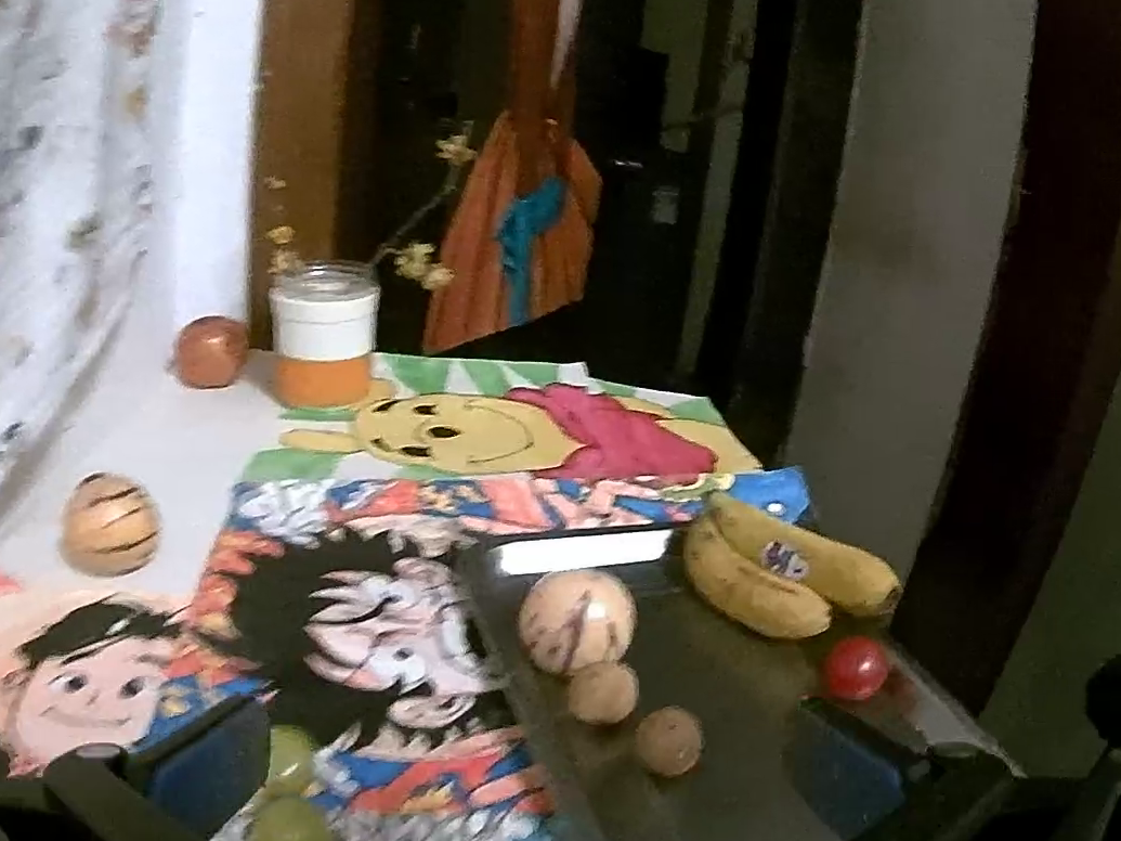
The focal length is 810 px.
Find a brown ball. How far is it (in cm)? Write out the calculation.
Pixel: (669, 741)
Edges: (634, 742), (703, 742)
Size in the image = 703 - 634 = 69 px
Actual size ≈ 2.9 cm
Depth = focal length * actual size / size in the image = 810 * 2.9 / 69 = 34.0 cm
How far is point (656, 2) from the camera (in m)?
2.203
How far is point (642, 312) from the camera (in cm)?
215.3
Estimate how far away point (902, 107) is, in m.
1.327
